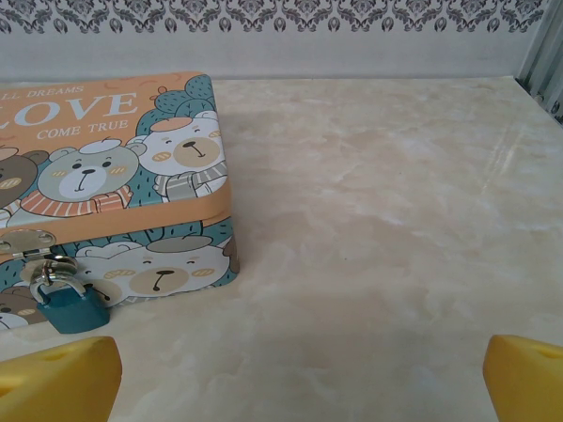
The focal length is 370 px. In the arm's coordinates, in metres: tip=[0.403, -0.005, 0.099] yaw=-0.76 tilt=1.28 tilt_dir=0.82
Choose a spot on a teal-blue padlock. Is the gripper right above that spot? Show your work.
Teal-blue padlock: at (68, 305)
Where the gripper would land: below the image
Error right in the image ≈ -0.113 m
Error up in the image ≈ 0.055 m
Image right, in the arm's axes = (cos(yaw), sin(yaw)) = (cos(-0.76), sin(-0.76)) = (0.725, -0.689)
Image up, in the arm's axes = (-sin(yaw), cos(yaw)) = (0.689, 0.725)
Move = error right × image right + error up × image up = -0.113 × (0.725, -0.689) + 0.055 × (0.689, 0.725) = (-0.044, 0.118) m
Target = tip + move = (0.403, -0.005) + (-0.044, 0.118) = (0.359, 0.113) m
Distance to move = √((-0.044)² + 0.118²) = 0.126 m
Lined up (within 0.02 m)? 0.126 ≥ 0.02, so no
